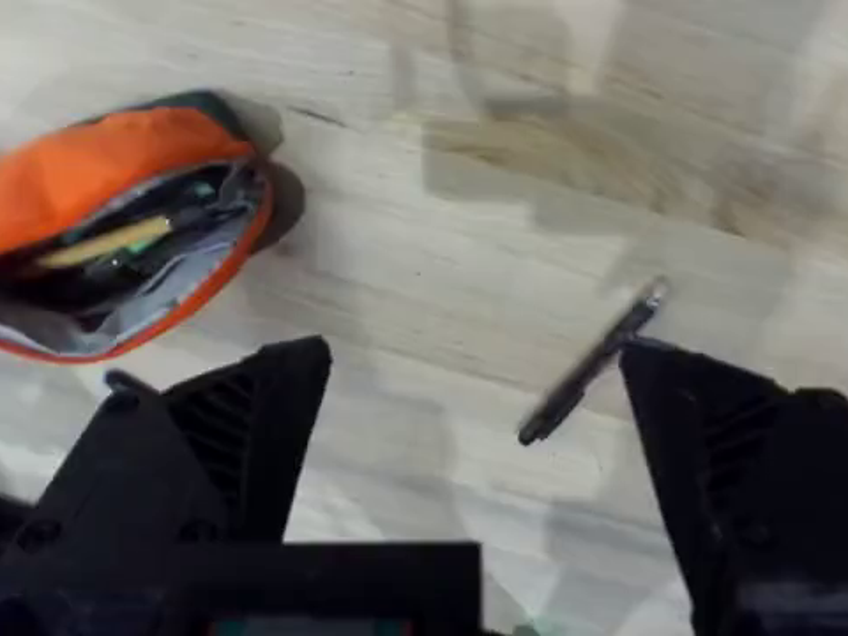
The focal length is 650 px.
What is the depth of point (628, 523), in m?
0.459
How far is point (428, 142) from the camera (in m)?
0.341
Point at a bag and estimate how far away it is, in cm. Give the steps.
Position in the image: (128, 179)
Endpoints: (31, 142), (134, 347)
Size in pixels = √((134 - 31)² + (347 - 142)²) = 229 px
Real size ≈ 10.5 cm
Distance = focal length · real size / size in pixels = 650 · 10.5 / 229 = 29.8 cm
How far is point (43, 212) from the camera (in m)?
0.300
